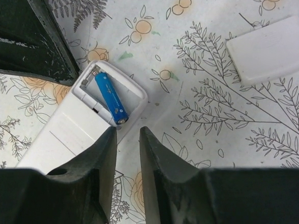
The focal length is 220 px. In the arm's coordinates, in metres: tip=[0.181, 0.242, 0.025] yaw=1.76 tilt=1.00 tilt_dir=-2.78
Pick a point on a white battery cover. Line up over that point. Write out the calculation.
White battery cover: at (273, 49)
Going straight down, the gripper lands at: (132, 131)
Error right in the image ≈ 0.097 m
Error up in the image ≈ 0.055 m
Image right, in the arm's axes = (cos(yaw), sin(yaw)) = (cos(1.76), sin(1.76)) = (-0.188, 0.982)
Image up, in the arm's axes = (-sin(yaw), cos(yaw)) = (-0.982, -0.188)
Move = error right × image right + error up × image up = 0.097 × (-0.188, 0.982) + 0.055 × (-0.982, -0.188) = (-0.072, 0.085) m
Target = tip + move = (0.181, 0.242) + (-0.072, 0.085) = (0.109, 0.327) m
Distance to move = √((-0.072)² + 0.085²) = 0.111 m
Already lined up (within 0.02 m)? 0.111 ≥ 0.02, so no
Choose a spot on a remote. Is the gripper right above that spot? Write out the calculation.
Remote: at (69, 133)
Going straight down, the gripper lands at: (132, 131)
Error right in the image ≈ -0.046 m
Error up in the image ≈ -0.001 m
Image right, in the arm's axes = (cos(yaw), sin(yaw)) = (cos(1.76), sin(1.76)) = (-0.188, 0.982)
Image up, in the arm's axes = (-sin(yaw), cos(yaw)) = (-0.982, -0.188)
Move = error right × image right + error up × image up = -0.046 × (-0.188, 0.982) + (-0.001) × (-0.982, -0.188) = (0.010, -0.045) m
Target = tip + move = (0.181, 0.242) + (0.010, -0.045) = (0.191, 0.197) m
Distance to move = √(0.010² + (-0.045)²) = 0.046 m
Lined up (within 0.02 m)? 0.046 ≥ 0.02, so no
